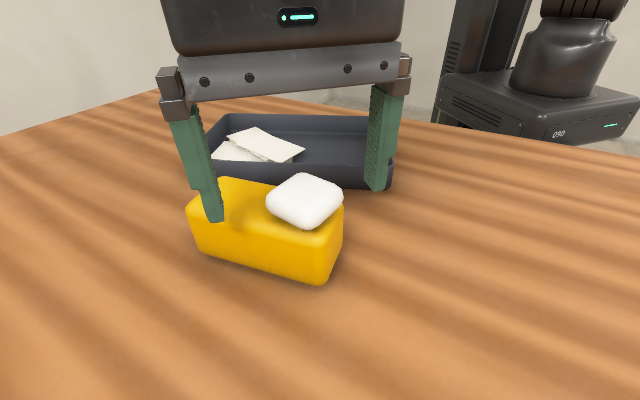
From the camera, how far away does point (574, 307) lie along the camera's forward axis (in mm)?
231

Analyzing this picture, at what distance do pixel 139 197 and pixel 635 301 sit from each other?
1.619 ft

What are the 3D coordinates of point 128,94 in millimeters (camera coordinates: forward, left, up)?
(1352, 876, 483)

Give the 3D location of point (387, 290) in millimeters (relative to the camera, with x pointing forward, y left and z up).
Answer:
(247, -56, -75)

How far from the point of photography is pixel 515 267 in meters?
0.264

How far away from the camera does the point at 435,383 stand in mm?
189

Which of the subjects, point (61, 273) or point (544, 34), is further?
point (544, 34)

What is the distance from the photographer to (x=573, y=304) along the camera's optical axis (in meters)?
0.233

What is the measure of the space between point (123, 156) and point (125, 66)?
1158mm

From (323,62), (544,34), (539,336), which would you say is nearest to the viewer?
(323,62)

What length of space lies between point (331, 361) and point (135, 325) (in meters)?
0.151

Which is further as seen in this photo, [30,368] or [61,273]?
[61,273]

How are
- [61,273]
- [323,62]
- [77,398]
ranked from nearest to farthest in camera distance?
[323,62] → [77,398] → [61,273]

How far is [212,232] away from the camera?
24.9 cm

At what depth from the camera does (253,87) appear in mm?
145

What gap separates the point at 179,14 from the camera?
0.120m

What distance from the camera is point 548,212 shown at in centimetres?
32.5

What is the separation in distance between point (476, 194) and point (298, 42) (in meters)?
0.299

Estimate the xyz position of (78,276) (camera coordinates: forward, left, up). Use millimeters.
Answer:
(264, 215, -68)

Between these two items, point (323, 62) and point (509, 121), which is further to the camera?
point (509, 121)

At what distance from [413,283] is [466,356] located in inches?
2.54

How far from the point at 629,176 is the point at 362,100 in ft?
9.291

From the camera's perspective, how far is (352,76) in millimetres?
156
